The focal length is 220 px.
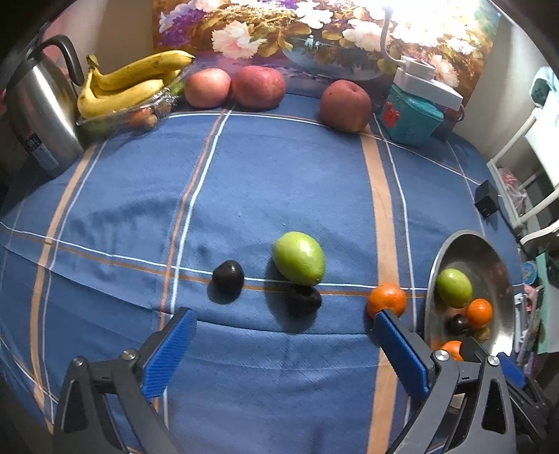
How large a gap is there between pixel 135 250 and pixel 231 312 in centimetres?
11.7

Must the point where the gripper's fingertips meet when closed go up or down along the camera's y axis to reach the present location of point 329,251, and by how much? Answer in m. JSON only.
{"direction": "up", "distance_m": 0.029}

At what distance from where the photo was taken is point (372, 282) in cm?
19.3

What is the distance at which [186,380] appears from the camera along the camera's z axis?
0.143 m

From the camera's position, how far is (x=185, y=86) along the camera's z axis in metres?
0.226

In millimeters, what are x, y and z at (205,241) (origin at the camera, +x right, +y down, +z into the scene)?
(-71, -4, 190)

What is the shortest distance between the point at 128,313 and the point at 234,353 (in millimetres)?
107

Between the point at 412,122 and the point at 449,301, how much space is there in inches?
10.02

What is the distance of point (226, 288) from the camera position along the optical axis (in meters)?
0.168

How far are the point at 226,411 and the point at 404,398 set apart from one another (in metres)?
0.174

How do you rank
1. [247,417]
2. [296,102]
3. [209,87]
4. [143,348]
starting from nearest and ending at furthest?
[143,348] → [247,417] → [209,87] → [296,102]

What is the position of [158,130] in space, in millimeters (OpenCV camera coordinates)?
(-180, -167, 237)

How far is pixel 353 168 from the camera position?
9.43 inches

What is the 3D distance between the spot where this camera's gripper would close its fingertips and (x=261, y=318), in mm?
52

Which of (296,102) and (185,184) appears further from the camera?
(296,102)

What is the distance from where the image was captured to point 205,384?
14.5cm

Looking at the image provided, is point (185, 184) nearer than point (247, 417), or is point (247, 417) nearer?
point (247, 417)

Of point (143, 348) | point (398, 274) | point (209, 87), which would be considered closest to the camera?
point (143, 348)

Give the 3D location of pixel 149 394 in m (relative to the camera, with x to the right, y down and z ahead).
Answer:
(-0.048, 0.054, 0.052)

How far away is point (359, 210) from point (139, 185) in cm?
25.3

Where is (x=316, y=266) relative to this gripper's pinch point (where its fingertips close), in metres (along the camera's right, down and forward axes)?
(0.024, -0.020, 0.022)

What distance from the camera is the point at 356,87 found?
0.224 meters

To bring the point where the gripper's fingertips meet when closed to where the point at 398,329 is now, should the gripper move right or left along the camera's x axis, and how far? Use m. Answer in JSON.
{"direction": "right", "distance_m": 0.055}

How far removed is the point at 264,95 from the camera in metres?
0.240

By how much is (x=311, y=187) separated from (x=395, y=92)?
0.733 feet

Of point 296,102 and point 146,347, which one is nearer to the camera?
point 146,347

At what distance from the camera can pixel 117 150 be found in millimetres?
220
